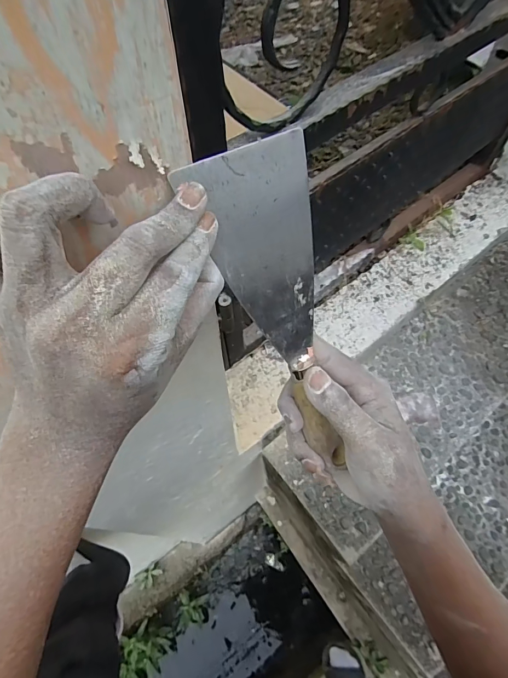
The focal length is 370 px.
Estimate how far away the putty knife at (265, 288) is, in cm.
20.9
